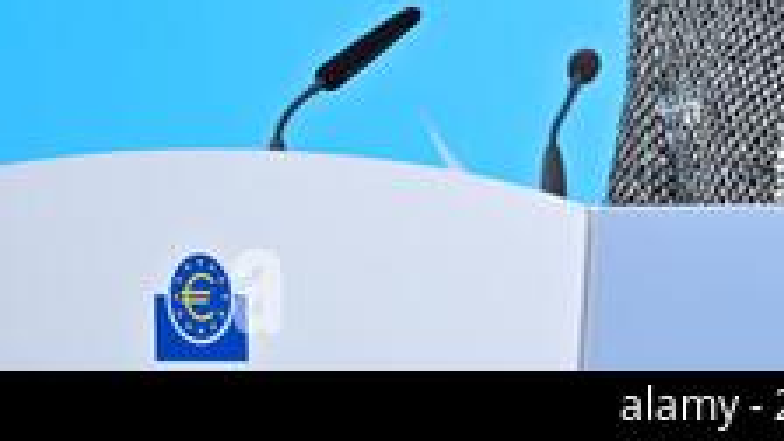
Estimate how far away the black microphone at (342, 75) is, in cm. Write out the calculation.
Edge pixels: (267, 146), (416, 5)
Real size across the line of sight ≈ 15.7 cm
Apparent size = √((416 - 267)² + (146 - 5)²) = 205 px
Focal length ≈ 5290 px
Distance = focal length · real size / apparent size = 5290 · 15.7 / 205 = 405.1 cm
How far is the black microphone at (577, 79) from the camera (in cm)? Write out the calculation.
Edge pixels: (588, 47), (549, 193)
Real size across the line of sight ≈ 12.1 cm
Apparent size = √((588 - 549)² + (193 - 47)²) = 151 px
Distance = focal length · real size / apparent size = 5290 · 12.1 / 151 = 423.9 cm
